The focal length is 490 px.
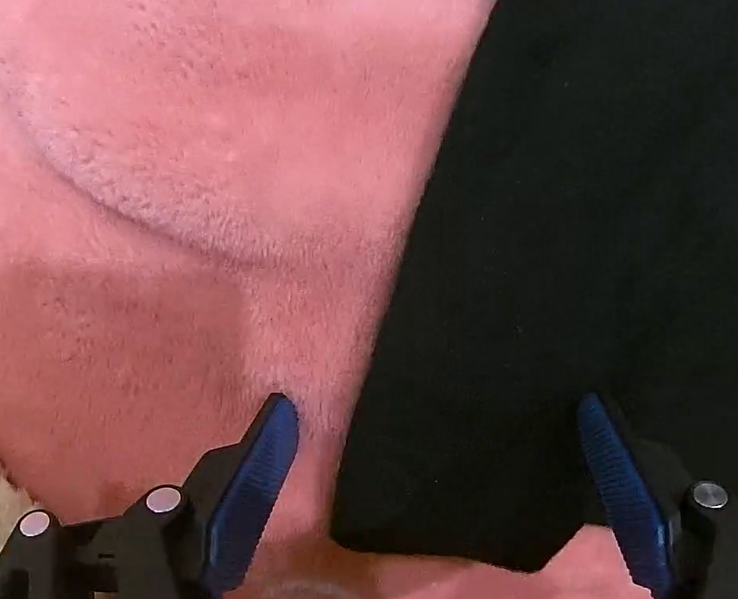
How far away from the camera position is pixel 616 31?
0.103 metres

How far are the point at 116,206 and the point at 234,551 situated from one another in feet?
0.251

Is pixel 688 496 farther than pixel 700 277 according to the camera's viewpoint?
No

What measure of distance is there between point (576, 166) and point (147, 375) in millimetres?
111

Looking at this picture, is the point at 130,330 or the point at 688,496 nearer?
the point at 688,496

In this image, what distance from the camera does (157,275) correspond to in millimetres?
102

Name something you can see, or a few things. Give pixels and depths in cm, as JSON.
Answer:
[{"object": "black garment", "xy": [676, 189], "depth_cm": 10.7}, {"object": "pink fleece blanket", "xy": [164, 63], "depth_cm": 9.9}]

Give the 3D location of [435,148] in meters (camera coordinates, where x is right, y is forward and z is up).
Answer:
(0.015, 0.107, 0.034)

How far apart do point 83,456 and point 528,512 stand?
0.367 feet

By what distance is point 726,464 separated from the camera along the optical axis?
11.4 centimetres

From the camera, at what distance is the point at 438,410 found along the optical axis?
10.8 cm

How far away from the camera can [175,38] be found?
0.099 metres

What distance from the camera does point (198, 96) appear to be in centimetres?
10.0

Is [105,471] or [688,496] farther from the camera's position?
[105,471]

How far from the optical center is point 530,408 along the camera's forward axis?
0.353 feet

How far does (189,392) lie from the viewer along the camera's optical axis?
0.103 m

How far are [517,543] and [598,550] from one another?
0.028m

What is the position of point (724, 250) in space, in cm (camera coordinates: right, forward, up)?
(9.8, 10.9, 1.3)
